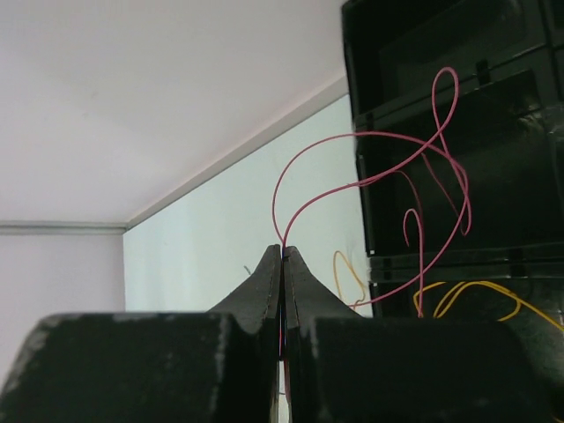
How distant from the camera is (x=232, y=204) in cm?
57.9

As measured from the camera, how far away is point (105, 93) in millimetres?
397

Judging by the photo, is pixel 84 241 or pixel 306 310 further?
pixel 84 241

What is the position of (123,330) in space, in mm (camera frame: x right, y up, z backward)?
(-16, -11, -33)

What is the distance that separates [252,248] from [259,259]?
24 mm

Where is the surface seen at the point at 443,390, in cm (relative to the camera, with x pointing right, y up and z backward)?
(1.4, -1.5, -3.0)

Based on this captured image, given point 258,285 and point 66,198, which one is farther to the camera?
point 66,198

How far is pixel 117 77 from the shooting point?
37.5cm

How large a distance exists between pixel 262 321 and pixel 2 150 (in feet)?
1.93

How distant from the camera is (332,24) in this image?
13.44 inches

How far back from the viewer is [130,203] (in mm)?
815

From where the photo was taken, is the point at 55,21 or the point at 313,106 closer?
the point at 55,21

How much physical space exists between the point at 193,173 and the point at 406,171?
0.45 metres

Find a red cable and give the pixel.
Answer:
[370, 176]

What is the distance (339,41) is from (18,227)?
0.89 meters

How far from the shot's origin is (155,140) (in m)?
0.53

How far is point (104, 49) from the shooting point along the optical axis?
33.2 centimetres

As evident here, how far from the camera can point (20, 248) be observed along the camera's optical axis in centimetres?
85.4
